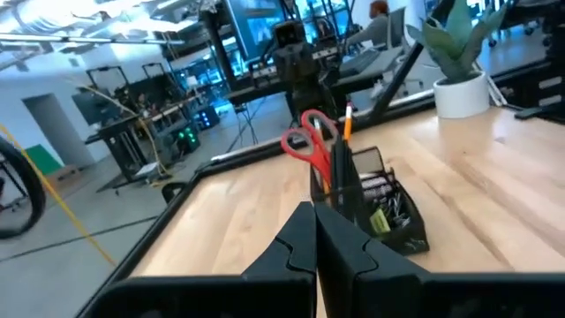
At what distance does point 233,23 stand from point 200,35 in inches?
165.62

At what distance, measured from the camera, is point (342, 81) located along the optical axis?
1.100m

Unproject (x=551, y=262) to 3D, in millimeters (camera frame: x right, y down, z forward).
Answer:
(238, 90, 253)

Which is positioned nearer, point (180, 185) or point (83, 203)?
point (180, 185)

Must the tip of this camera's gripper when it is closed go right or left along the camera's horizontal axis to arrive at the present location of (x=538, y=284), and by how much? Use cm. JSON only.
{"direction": "right", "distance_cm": 2.1}

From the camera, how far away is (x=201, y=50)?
488.1 cm

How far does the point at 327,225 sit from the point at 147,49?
5669 mm

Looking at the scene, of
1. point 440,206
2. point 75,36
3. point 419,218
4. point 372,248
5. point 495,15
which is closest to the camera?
point 372,248

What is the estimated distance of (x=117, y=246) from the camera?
2536 mm

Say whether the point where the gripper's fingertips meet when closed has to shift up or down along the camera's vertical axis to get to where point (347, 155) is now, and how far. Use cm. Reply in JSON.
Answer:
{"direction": "up", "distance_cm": 2.6}

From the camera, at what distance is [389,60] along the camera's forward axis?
46.76 inches

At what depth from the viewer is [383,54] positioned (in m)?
1.325

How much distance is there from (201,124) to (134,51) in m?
1.636

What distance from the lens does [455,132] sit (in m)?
0.540

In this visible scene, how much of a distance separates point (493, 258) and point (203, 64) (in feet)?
16.795

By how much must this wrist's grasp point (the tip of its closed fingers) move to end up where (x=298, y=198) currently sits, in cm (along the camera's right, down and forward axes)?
(1.5, 4.6, 40.5)

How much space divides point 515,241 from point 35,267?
12.028 feet

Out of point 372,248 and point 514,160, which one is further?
point 514,160

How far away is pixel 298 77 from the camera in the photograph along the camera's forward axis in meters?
0.542

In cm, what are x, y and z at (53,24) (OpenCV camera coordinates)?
(-331.3, -197.1, 405.0)

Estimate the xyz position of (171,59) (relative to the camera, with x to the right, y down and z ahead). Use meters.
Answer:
(-1.908, -1.727, 4.800)

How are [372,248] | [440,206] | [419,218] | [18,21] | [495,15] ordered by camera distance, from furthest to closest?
[18,21]
[495,15]
[440,206]
[419,218]
[372,248]

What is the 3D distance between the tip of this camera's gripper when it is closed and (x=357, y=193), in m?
0.231

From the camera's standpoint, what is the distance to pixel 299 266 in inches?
2.41

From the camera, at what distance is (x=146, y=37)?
15.660ft

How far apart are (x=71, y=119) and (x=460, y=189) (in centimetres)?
601.5

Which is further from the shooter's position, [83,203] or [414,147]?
[83,203]
